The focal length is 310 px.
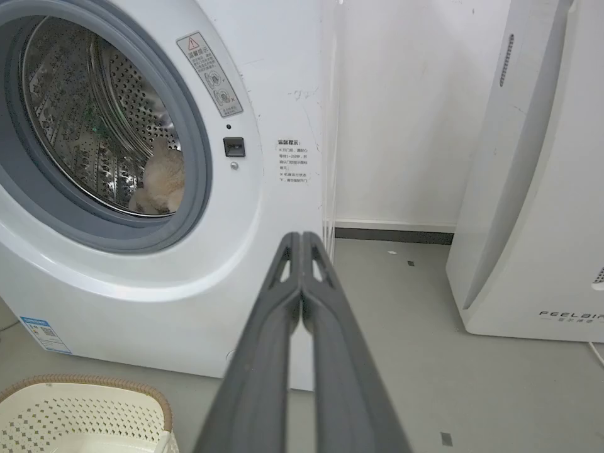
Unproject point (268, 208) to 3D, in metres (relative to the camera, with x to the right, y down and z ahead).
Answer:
(-0.039, -0.020, 0.356)

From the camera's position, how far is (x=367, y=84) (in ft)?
2.483

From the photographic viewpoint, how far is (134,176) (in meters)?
0.656

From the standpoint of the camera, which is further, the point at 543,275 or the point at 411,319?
the point at 411,319

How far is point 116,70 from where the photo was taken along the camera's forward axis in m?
0.556

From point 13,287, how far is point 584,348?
113.4 centimetres

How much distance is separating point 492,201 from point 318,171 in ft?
1.314

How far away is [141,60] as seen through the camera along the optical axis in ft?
0.982

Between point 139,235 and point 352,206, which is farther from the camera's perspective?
point 352,206

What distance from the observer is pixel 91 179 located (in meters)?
0.559

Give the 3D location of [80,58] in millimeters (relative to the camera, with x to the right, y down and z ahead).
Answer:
(-357, -272, 479)

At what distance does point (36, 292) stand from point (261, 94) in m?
0.548

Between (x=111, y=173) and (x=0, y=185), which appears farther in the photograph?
(x=111, y=173)

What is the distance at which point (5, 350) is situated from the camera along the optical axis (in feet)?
2.257

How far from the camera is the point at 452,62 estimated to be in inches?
27.88

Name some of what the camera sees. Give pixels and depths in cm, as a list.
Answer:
- plush toy [162, 182]: 61.9 cm

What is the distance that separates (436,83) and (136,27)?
67.3cm

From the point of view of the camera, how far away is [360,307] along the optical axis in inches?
30.31
